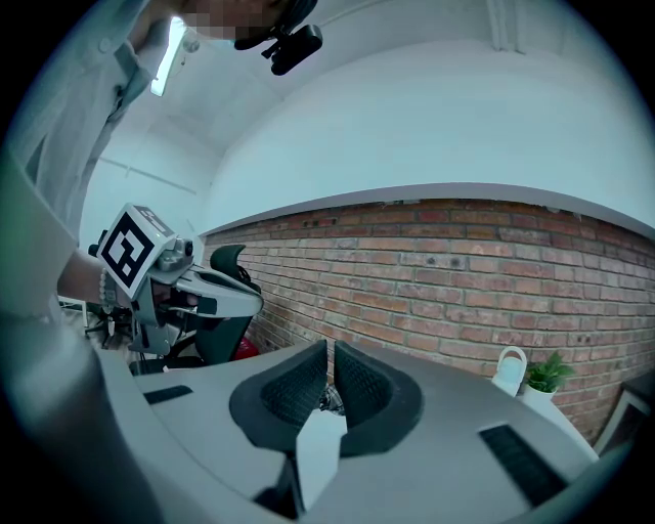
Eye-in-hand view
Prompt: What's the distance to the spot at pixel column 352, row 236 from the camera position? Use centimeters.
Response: 73.8 cm

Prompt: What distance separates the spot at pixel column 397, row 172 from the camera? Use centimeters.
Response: 50.7 cm

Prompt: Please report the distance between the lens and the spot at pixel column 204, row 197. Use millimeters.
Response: 2434 mm

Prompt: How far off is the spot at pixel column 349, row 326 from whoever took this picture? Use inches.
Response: 25.8 in

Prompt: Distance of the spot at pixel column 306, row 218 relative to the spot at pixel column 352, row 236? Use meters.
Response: 0.366 m

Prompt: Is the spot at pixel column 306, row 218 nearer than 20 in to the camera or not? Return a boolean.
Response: false

